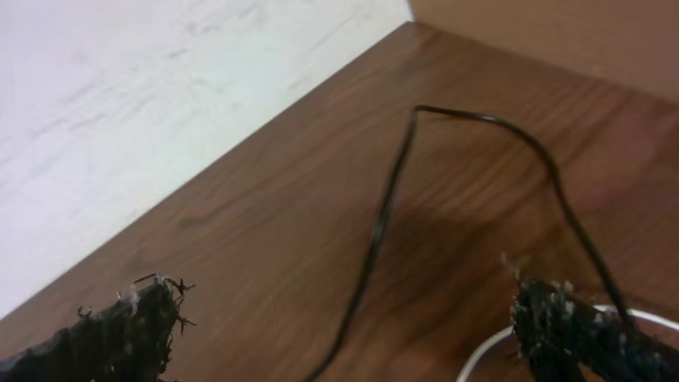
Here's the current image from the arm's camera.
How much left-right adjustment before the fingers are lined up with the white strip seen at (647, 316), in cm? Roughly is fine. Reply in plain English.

The TCP must translate sideways to align with the white strip seen at (647, 316), by 16 centimeters right.

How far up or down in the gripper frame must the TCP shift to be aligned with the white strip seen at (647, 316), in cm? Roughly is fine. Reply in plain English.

For the arm to point straight at the white strip seen at (647, 316), its up/down shift in the gripper frame is 6 centimeters down.

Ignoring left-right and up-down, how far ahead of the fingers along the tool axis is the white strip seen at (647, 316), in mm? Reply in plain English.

In the pointing direction, the distance still to close between the jaws and the white strip seen at (647, 316) is 63 millimeters.

